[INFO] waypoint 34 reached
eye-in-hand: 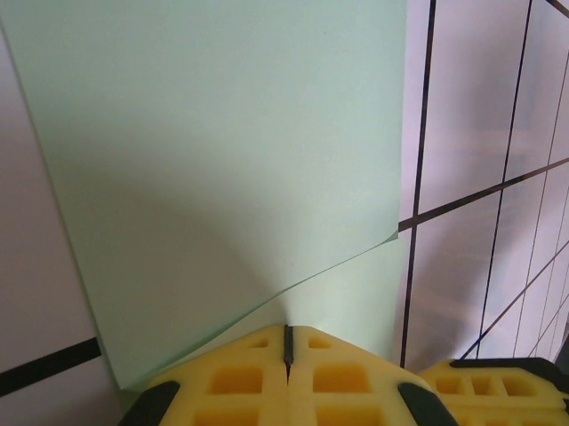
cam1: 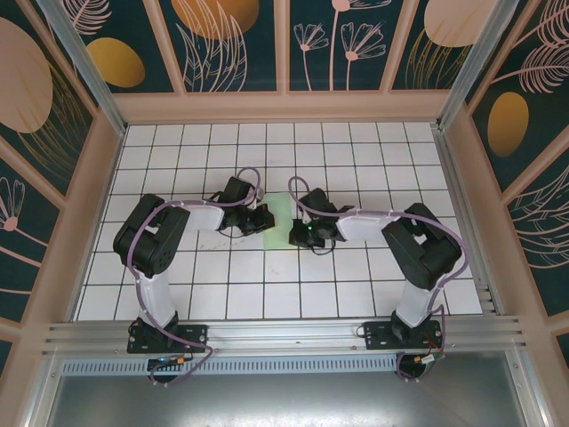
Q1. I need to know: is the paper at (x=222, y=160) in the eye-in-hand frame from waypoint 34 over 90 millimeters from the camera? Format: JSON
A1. {"value": false}

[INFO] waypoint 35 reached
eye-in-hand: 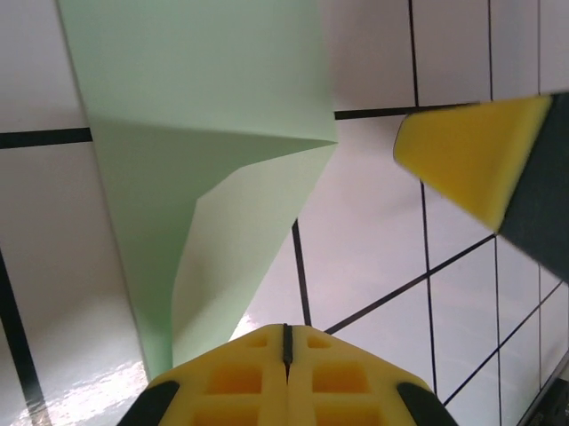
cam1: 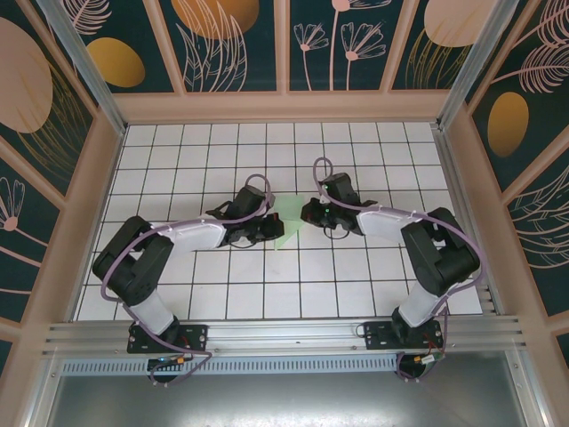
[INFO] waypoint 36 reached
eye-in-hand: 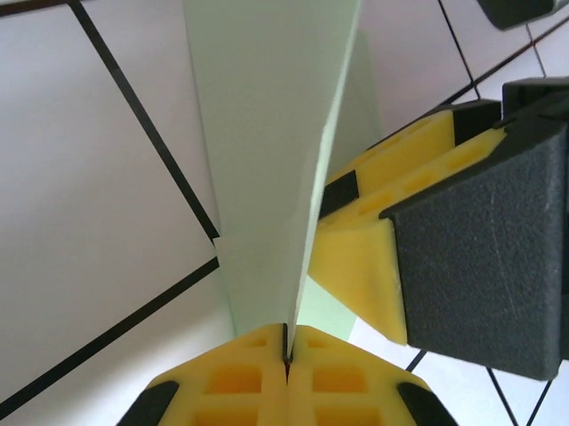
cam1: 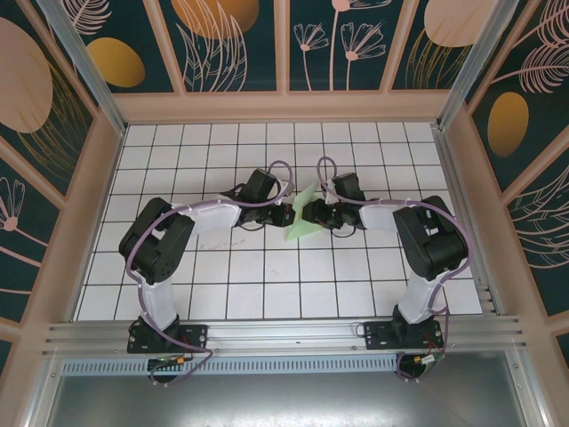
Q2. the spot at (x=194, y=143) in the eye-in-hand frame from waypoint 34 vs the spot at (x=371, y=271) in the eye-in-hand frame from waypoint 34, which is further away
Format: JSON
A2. {"value": "spot at (x=371, y=271) in the eye-in-hand frame from waypoint 34"}

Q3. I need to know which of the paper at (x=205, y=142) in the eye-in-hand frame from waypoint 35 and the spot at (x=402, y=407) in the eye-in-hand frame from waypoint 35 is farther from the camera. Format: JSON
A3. {"value": "paper at (x=205, y=142) in the eye-in-hand frame from waypoint 35"}

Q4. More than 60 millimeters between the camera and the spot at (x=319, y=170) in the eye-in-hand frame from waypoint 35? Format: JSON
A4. {"value": true}

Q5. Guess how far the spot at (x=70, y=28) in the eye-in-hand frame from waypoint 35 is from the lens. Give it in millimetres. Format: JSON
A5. {"value_mm": 97}

